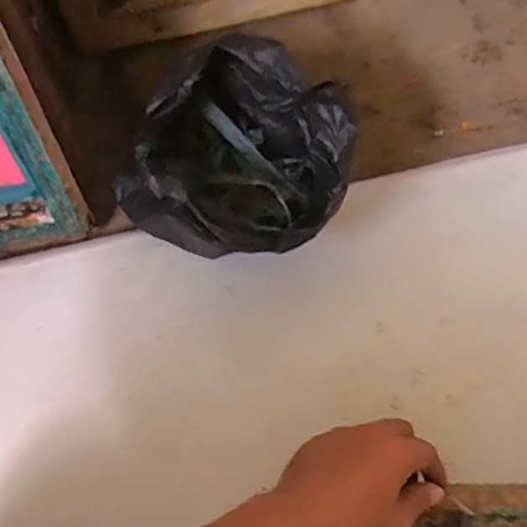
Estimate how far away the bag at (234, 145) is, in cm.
46.8
